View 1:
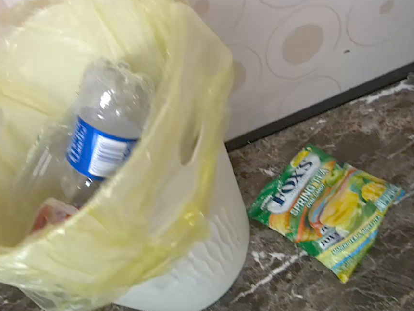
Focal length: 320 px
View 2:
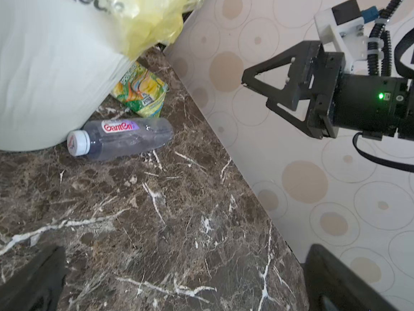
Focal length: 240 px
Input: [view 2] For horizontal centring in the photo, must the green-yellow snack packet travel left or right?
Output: Right.
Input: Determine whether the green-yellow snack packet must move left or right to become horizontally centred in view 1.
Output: Left.
